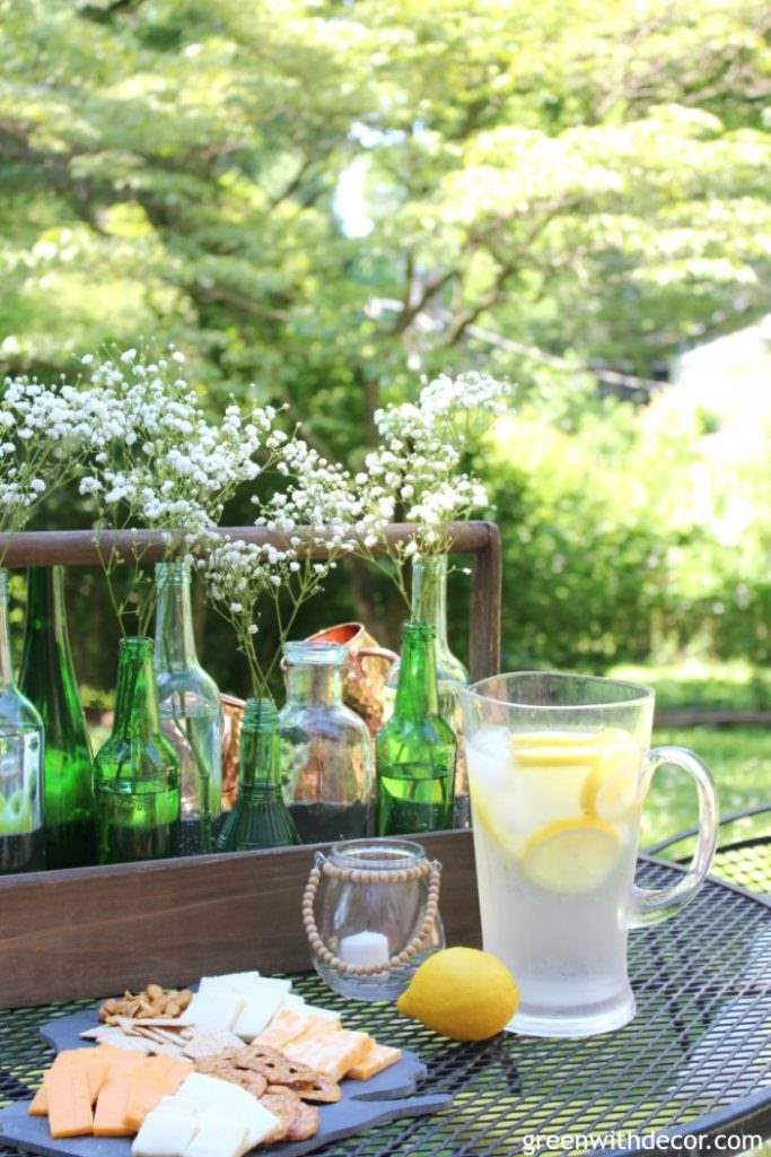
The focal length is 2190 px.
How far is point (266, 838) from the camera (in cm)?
160.4
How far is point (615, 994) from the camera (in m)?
1.515
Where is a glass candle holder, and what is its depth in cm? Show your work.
Position in the image: (373, 915)
Endpoints: (358, 999), (385, 840)
Apparent size = sqrt((385 - 358)**2 + (999 - 840)**2) = 161 px
Real size ~ 11.4 cm
Depth = focal length * real size / apparent size = 2190 * 11.4 / 161 = 155.1 cm
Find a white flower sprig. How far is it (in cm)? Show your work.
Position in the image: (165, 462)
Endpoints: (140, 633), (184, 357)
Apparent size = sqrt((184 - 140)**2 + (633 - 357)**2) = 279 px
Real size ~ 20.2 cm
Depth = focal length * real size / apparent size = 2190 * 20.2 / 279 = 158.6 cm
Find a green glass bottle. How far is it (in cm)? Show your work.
Position in the image: (58, 722)
Endpoints: (40, 567), (77, 866)
Apparent size = sqrt((77 - 40)**2 + (866 - 567)**2) = 301 px
Real size ~ 22.2 cm
Depth = focal length * real size / apparent size = 2190 * 22.2 / 301 = 161.5 cm
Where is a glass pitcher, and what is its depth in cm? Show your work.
Position in the image: (570, 838)
Endpoints: (560, 676), (577, 1033)
Apparent size = sqrt((577 - 560)**2 + (1033 - 676)**2) = 357 px
Real size ~ 24.6 cm
Depth = focal length * real size / apparent size = 2190 * 24.6 / 357 = 150.9 cm
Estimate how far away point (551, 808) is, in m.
1.486
